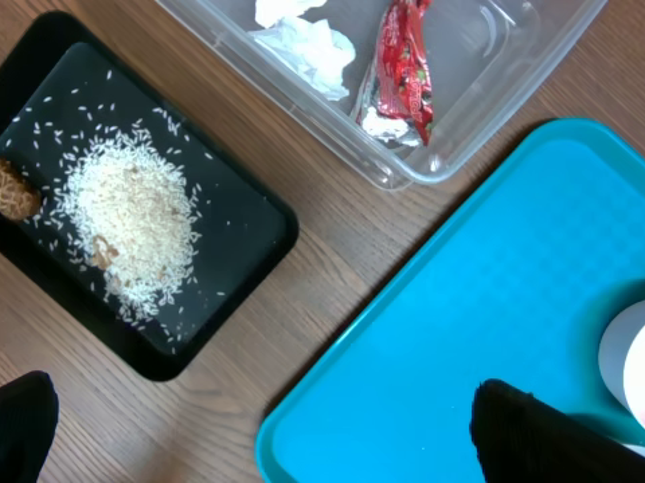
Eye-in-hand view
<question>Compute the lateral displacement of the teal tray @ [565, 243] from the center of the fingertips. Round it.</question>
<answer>Estimate: 10 inches to the right.</answer>
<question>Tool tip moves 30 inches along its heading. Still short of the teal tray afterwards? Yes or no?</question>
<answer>no</answer>
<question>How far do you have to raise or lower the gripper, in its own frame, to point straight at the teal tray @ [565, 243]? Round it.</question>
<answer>Go 4 inches down.</answer>
